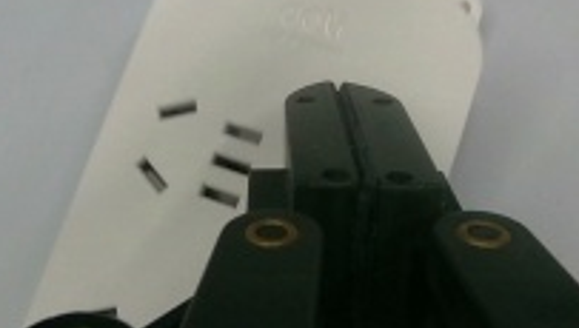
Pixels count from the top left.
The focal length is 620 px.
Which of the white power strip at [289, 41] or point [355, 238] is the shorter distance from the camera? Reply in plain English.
Should be point [355, 238].
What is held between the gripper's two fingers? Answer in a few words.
Nothing; the fingers are closed together
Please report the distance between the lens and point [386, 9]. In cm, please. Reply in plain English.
Roughly 12.6 centimetres from the viewpoint.
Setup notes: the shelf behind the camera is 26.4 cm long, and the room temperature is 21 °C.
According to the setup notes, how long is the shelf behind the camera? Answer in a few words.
26.4 cm
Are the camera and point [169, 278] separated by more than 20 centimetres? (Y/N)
N
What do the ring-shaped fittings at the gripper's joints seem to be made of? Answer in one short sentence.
They seem to be made of a brass-coloured metal.
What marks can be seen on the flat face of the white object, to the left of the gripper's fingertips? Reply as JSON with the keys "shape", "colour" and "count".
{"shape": "short narrow slots", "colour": "dark", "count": 5}
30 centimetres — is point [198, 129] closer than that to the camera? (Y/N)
Y
